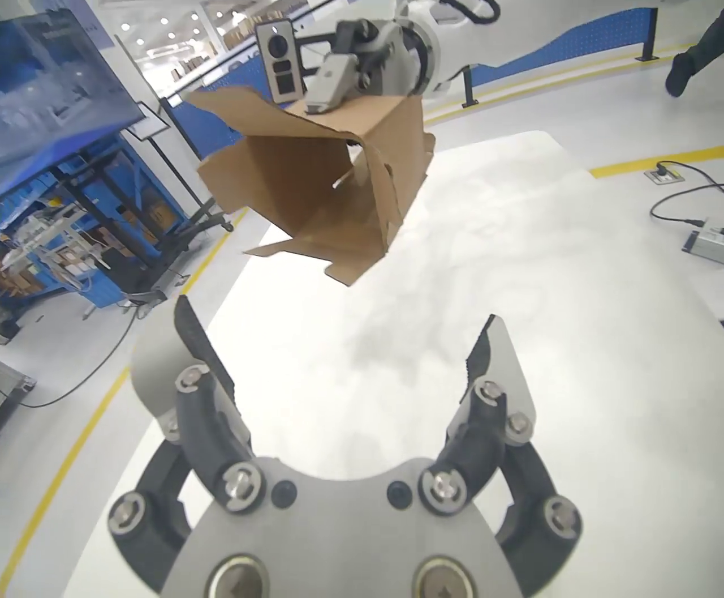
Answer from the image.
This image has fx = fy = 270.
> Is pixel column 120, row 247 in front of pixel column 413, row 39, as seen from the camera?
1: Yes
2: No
2
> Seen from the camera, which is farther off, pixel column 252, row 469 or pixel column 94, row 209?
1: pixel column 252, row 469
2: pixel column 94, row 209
2
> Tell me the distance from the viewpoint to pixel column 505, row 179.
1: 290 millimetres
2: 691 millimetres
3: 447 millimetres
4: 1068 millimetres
3
